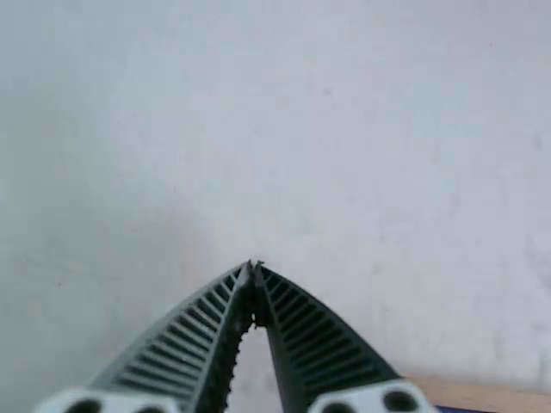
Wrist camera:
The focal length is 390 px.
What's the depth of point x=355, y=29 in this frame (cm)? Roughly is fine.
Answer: 23 cm
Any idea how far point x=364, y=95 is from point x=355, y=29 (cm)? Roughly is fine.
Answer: 4 cm
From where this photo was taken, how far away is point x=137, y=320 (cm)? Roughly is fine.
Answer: 17 cm
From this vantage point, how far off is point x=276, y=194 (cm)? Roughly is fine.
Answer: 19 cm
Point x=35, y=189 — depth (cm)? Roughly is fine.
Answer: 18 cm
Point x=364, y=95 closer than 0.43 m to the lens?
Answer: Yes
